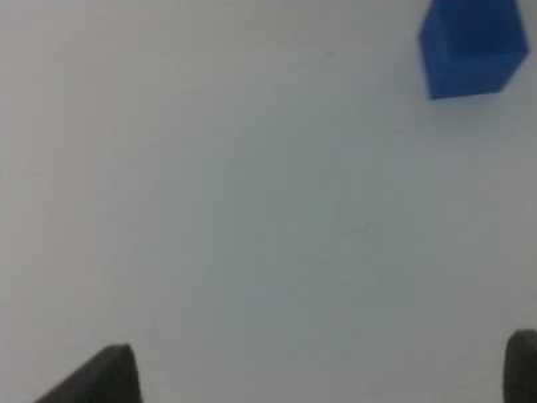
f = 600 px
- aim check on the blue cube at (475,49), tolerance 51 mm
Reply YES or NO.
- NO.
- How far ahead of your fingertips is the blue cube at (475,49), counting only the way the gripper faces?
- 0.287 m.
